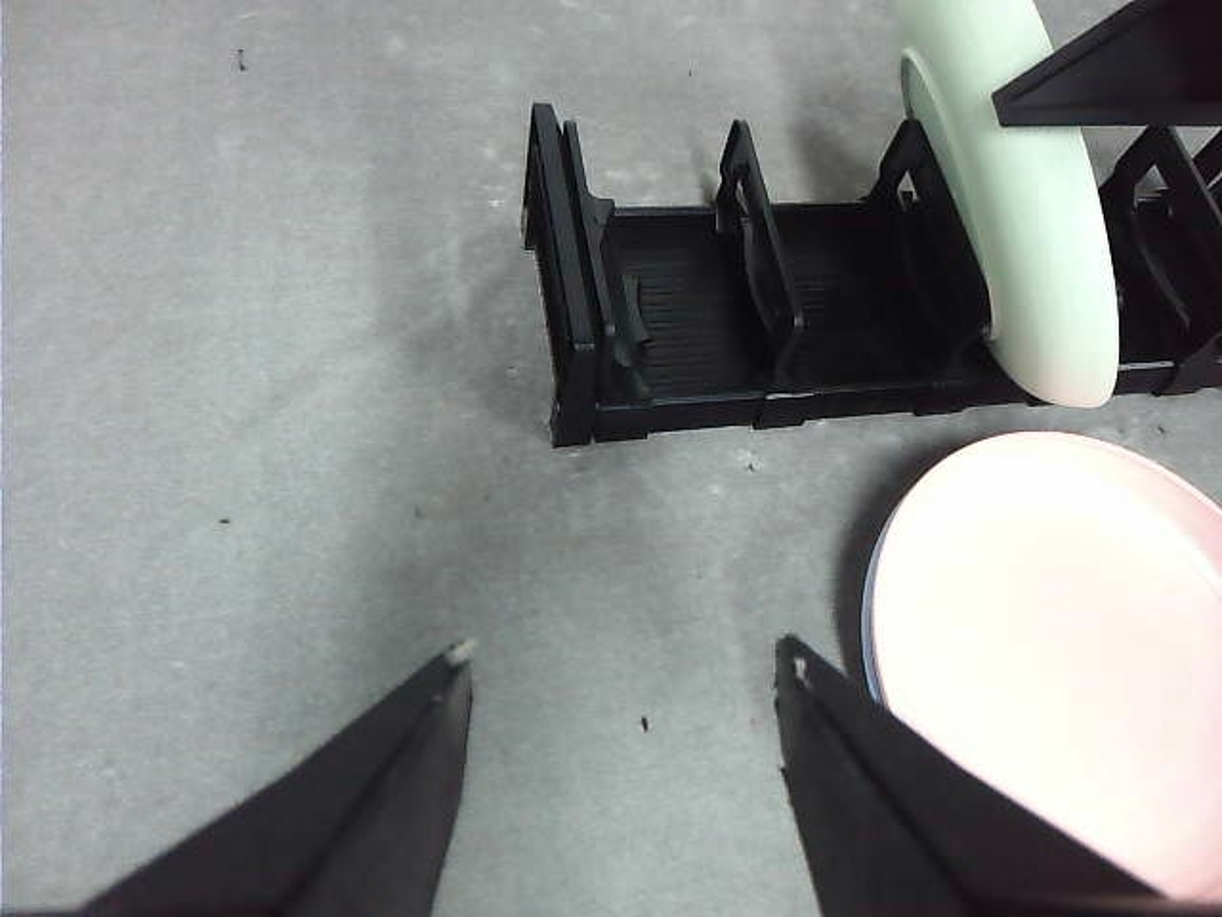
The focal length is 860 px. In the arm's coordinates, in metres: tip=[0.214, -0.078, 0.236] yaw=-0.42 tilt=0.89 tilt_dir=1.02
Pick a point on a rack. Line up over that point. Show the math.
Rack: pixel (688, 287)
Going straight down, the gripper lands at: (540, 843)
Gap right in the image: about 0.059 m
Gap up in the image: about 0.242 m
Image right, in the arm's axes = (cos(yaw), sin(yaw)) = (cos(-0.42), sin(-0.42)) = (0.913, -0.408)
Image up, in the arm's axes = (-sin(yaw), cos(yaw)) = (0.408, 0.913)
Move = gap right * image right + gap up * image up = 0.059 * (0.913, -0.408) + 0.242 * (0.408, 0.913) = (0.153, 0.197) m
New position = tip + move = (0.214, -0.078) + (0.153, 0.197) = (0.367, 0.119) m
Distance to move = sqrt(0.153^2 + 0.197^2) = 0.249 m
Lined up to begin with (within 0.02 m)? 0.249 >= 0.02, so no
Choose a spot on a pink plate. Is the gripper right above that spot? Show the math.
Pink plate: pixel (1051, 610)
Going straight down, the gripper lands at: (540, 843)
Gap right in the image: about 0.215 m
Gap up in the image: about 0.093 m
Image right, in the arm's axes = (cos(yaw), sin(yaw)) = (cos(-0.42), sin(-0.42)) = (0.913, -0.408)
Image up, in the arm's axes = (-sin(yaw), cos(yaw)) = (0.408, 0.913)
Move = gap right * image right + gap up * image up = 0.215 * (0.913, -0.408) + 0.093 * (0.408, 0.913) = (0.234, -0.003) m
New position = tip + move = (0.214, -0.078) + (0.234, -0.003) = (0.448, -0.081) m
Distance to move = sqrt(0.234^2 + (-0.003)^2) = 0.234 m
Lined up (within 0.02 m)? 0.234 >= 0.02, so no
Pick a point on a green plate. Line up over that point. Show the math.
Green plate: pixel (1032, 249)
Going straight down, the gripper lands at: (540, 843)
Gap right in the image: about 0.144 m
Gap up in the image: about 0.162 m
Image right, in the arm's axes = (cos(yaw), sin(yaw)) = (cos(-0.42), sin(-0.42)) = (0.913, -0.408)
Image up, in the arm's axes = (-sin(yaw), cos(yaw)) = (0.408, 0.913)
Move = gap right * image right + gap up * image up = 0.144 * (0.913, -0.408) + 0.162 * (0.408, 0.913) = (0.198, 0.089) m
New position = tip + move = (0.214, -0.078) + (0.198, 0.089) = (0.412, 0.011) m
Distance to move = sqrt(0.198^2 + 0.089^2) = 0.217 m
Lined up to begin with (within 0.02 m)? 0.217 >= 0.02, so no
